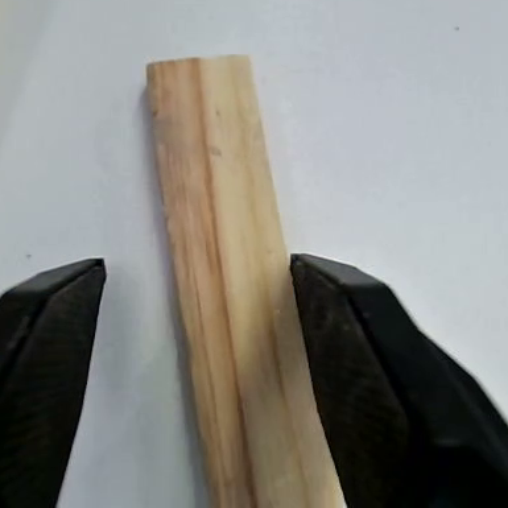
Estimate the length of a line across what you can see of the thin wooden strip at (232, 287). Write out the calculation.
Physical span ≈ 2.7 cm
Edges: (180, 299), (289, 275)
Span in pixels = sqrt((289 - 180)^2 + (299 - 275)^2) = 112 px
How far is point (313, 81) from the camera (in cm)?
11.6
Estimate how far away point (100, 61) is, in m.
0.117
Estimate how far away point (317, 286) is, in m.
0.081
